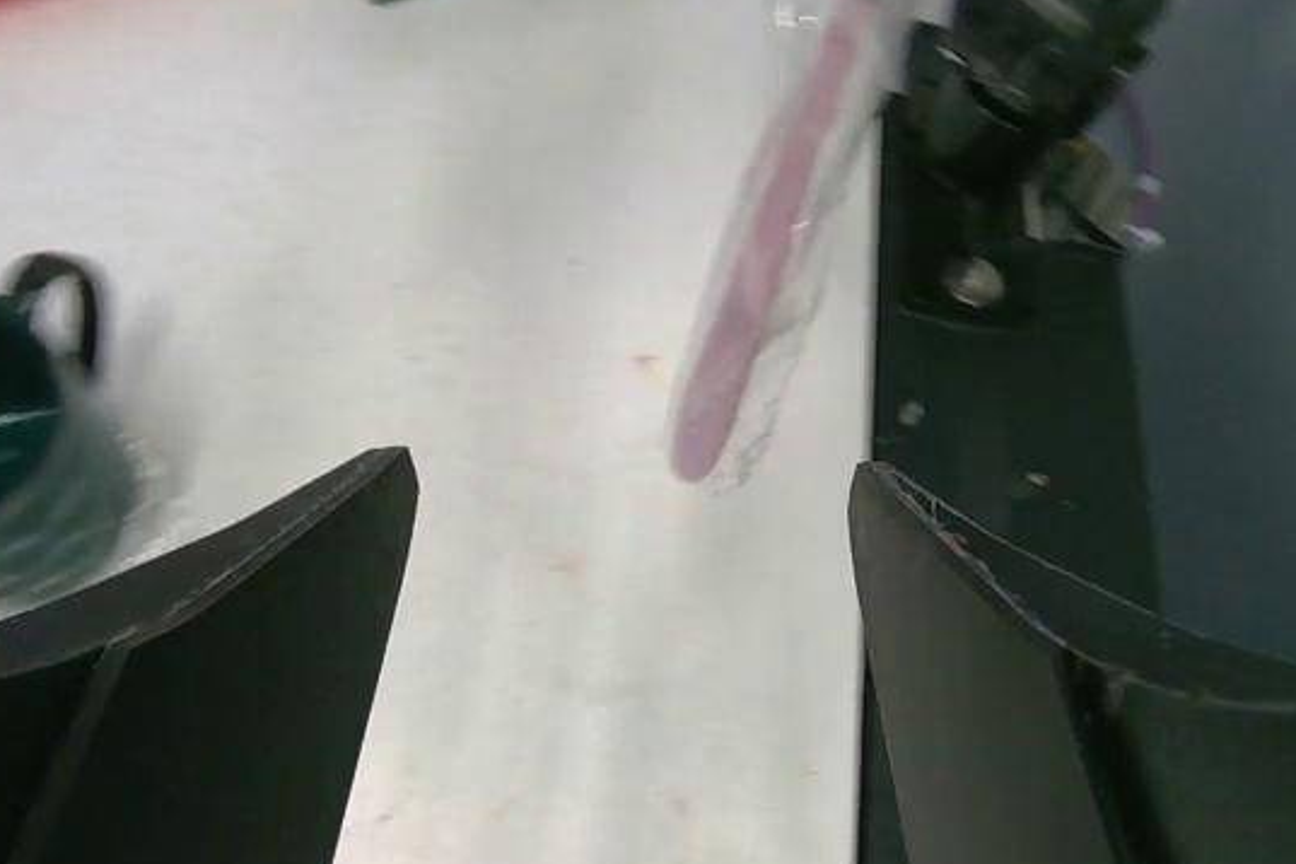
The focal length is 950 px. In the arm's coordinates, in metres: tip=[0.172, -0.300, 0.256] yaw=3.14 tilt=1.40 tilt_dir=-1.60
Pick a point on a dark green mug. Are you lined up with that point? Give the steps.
Dark green mug: at (44, 522)
Going straight down, the gripper lands at: (552, 726)
Error right in the image ≈ -0.166 m
Error up in the image ≈ 0.043 m
Image right, in the arm's axes = (cos(yaw), sin(yaw)) = (cos(3.14), sin(3.14)) = (-1.000, 0.002)
Image up, in the arm's axes = (-sin(yaw), cos(yaw)) = (-0.002, -1.000)
Move = error right × image right + error up × image up = -0.166 × (-1.000, 0.002) + 0.043 × (-0.002, -1.000) = (0.166, -0.043) m
Goal = tip + move = (0.172, -0.300) + (0.166, -0.043) = (0.338, -0.343) m
Distance to move = √(0.166² + (-0.043)²) = 0.171 m
Lined up (within 0.02 m)? 0.171 ≥ 0.02, so no
